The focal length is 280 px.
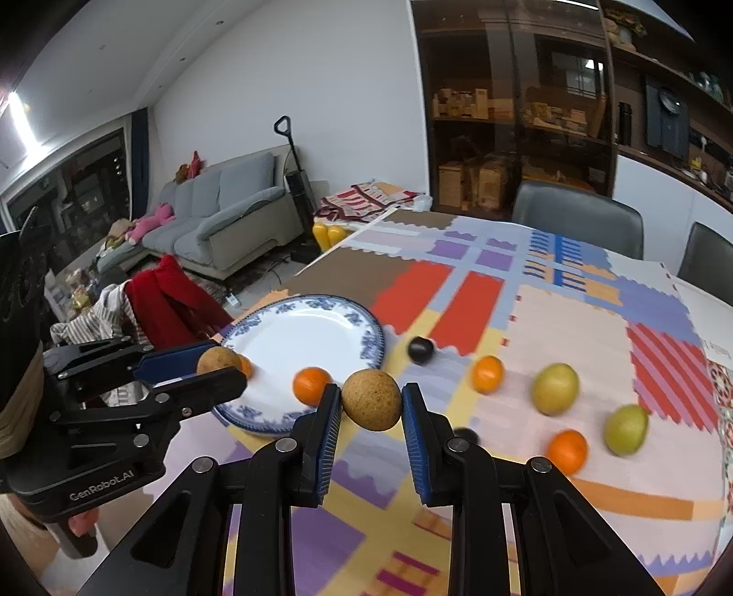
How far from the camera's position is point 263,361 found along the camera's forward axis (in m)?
0.32

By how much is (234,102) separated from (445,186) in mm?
2136

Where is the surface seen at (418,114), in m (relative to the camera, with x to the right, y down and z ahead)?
(0.266, -1.135, 1.285)

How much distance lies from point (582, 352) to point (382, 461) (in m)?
0.27

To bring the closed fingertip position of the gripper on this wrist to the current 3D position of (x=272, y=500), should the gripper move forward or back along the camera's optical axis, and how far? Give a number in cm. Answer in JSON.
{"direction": "back", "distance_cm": 7.3}

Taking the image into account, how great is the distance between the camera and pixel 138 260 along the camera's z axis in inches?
105.30

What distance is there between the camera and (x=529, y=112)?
0.82m

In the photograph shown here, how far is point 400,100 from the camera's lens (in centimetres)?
126.8

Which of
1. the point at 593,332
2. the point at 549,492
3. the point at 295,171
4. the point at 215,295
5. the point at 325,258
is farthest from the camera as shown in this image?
the point at 215,295

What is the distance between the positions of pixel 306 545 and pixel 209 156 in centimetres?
344.9

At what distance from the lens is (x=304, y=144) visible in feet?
5.83

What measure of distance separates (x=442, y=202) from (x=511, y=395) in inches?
50.07

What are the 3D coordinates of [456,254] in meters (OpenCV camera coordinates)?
(0.155, -0.112, 0.486)

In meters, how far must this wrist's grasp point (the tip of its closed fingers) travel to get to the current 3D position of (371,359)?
0.17

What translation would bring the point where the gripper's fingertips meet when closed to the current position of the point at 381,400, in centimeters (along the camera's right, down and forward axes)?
(0.3, -0.3, -2.1)

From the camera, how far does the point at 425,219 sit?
63.2 centimetres

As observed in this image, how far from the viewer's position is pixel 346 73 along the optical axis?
1.28 m

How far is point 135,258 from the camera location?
2.62 meters

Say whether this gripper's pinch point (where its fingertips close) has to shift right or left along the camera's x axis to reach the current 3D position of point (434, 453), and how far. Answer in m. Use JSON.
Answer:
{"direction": "right", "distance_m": 0.018}

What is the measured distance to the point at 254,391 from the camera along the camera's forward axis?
285mm

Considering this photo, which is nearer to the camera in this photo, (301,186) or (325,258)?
(325,258)

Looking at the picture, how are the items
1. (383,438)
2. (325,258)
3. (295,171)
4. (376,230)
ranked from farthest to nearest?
1. (295,171)
2. (376,230)
3. (325,258)
4. (383,438)

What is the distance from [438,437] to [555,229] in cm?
67.7

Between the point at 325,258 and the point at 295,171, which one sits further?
the point at 295,171

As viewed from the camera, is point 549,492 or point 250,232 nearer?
point 549,492

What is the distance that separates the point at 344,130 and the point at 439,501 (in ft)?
6.48

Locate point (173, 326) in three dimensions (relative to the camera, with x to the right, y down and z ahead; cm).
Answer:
(-40.7, 2.0, 47.9)
